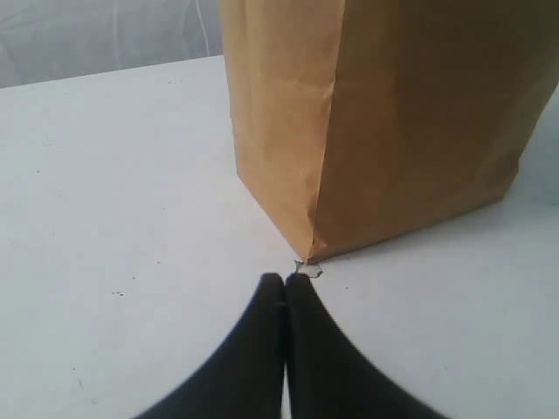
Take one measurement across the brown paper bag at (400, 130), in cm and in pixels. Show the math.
True size ≈ 22.8 cm
Endpoints: (234, 130), (531, 130)
Size in the image = 531 - 234 = 297 px
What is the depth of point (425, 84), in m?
0.253
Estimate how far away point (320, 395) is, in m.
0.064
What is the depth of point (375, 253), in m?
0.325
